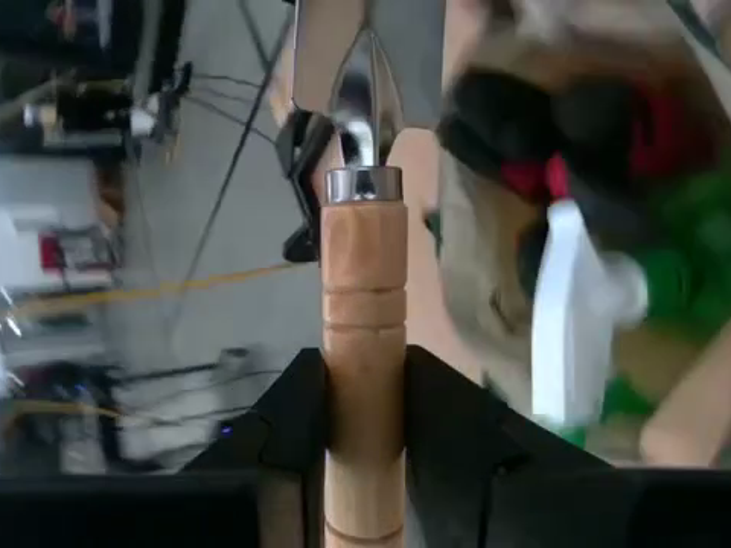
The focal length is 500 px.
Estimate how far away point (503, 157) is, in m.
0.227
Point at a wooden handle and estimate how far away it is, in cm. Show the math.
Pixel: (364, 226)
Endpoints: (329, 374), (402, 374)
Apparent size = 402 - 329 = 73 px
Physical size ≈ 1.4 cm
Distance from the camera = focal length * physical size / apparent size = 500 * 1.4 / 73 = 9.6 cm
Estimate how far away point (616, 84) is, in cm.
19.9
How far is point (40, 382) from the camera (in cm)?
267.7
